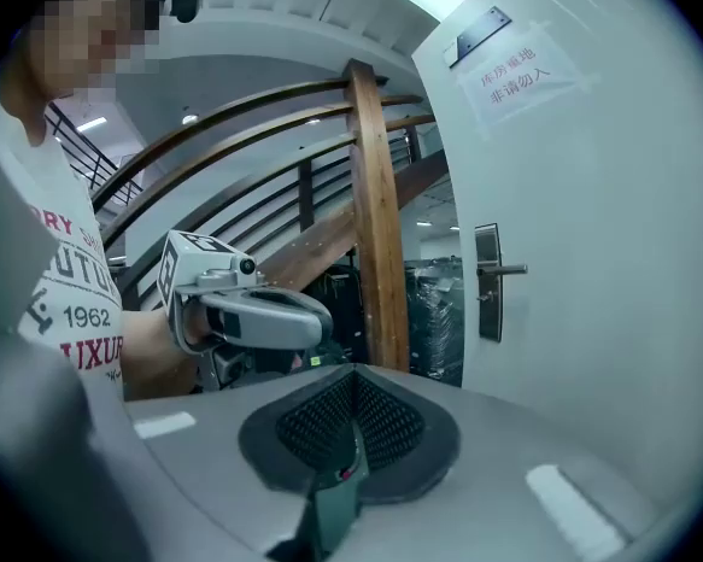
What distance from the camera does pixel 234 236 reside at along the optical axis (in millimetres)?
1853

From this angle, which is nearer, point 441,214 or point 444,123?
point 444,123

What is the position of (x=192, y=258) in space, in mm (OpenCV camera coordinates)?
(-144, -19, 136)

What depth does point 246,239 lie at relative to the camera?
190.6 cm

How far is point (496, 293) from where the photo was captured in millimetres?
423

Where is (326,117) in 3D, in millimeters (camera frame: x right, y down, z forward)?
(-139, -824, 734)

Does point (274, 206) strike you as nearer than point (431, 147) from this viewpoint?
Yes

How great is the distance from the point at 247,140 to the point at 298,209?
1.592m

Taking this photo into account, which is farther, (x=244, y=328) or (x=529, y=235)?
(x=529, y=235)

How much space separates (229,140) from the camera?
53.2 centimetres

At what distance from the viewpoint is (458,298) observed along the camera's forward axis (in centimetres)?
119.5

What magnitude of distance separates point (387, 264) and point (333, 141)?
626 mm

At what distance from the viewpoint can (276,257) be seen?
732 mm

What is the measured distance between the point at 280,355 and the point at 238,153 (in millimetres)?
2681

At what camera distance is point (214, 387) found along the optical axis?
0.458ft

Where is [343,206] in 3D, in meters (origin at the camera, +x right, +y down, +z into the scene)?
(-0.044, -0.365, 0.859)

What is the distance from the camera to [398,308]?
2.653 ft

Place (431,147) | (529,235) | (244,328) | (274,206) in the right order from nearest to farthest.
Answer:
1. (244,328)
2. (529,235)
3. (274,206)
4. (431,147)

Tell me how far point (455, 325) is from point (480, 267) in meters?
0.904

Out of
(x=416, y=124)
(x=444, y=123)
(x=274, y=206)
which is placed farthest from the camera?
(x=274, y=206)

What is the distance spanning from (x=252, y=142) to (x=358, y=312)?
1228 millimetres

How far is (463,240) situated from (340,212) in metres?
0.572

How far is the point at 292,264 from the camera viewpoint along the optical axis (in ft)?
2.495
